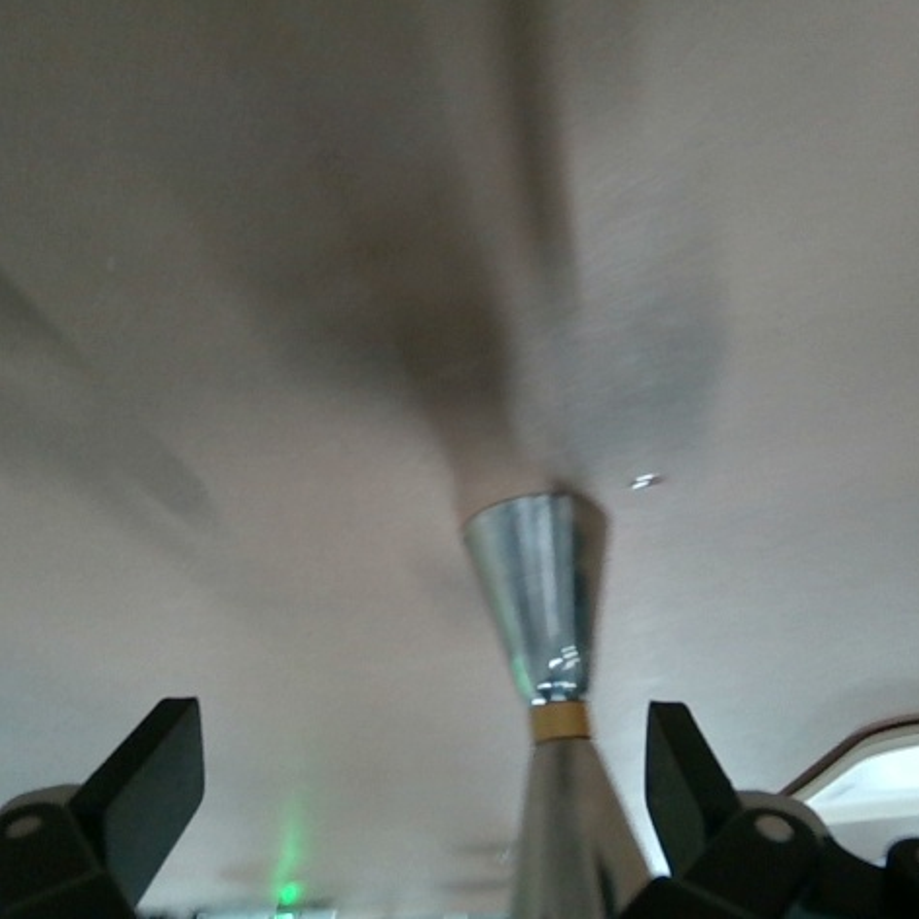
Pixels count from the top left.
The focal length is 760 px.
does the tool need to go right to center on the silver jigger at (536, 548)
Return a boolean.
True
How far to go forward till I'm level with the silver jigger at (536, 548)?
0.024 m.
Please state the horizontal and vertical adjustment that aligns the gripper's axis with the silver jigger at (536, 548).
Right by 0.026 m, up by 0.039 m.
